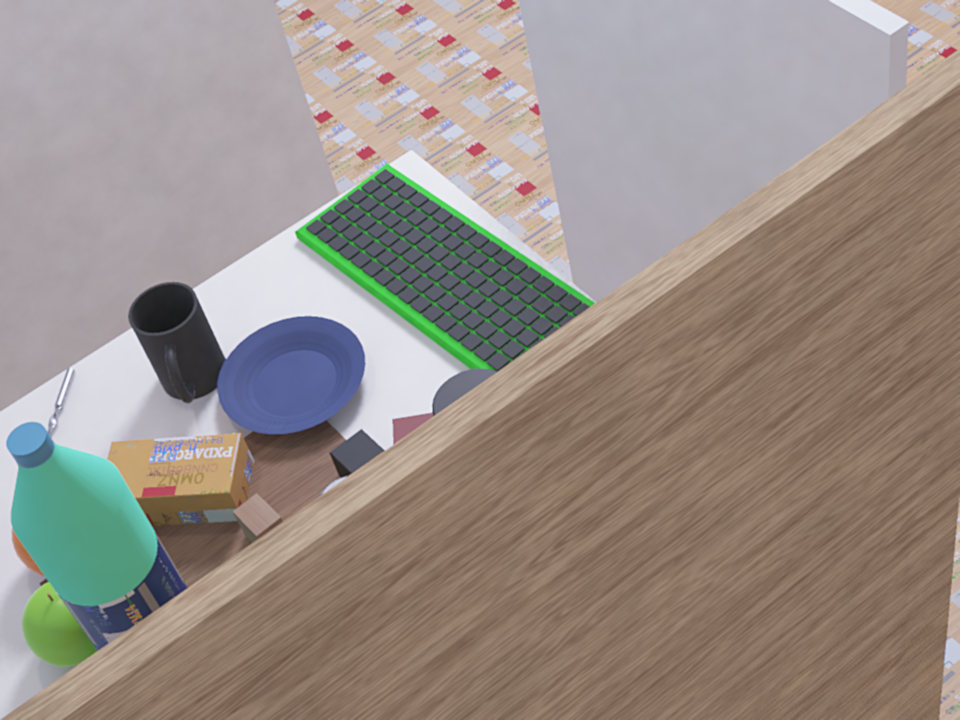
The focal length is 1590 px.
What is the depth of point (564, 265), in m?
2.83
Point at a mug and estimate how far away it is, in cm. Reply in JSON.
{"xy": [181, 348], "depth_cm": 149.9}
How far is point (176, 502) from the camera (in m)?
1.43
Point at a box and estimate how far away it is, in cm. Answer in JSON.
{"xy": [186, 476], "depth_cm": 143.2}
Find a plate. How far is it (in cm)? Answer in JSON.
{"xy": [291, 374], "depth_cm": 154.5}
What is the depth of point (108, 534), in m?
1.18
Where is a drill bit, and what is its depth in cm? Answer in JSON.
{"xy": [61, 398], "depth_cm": 157.4}
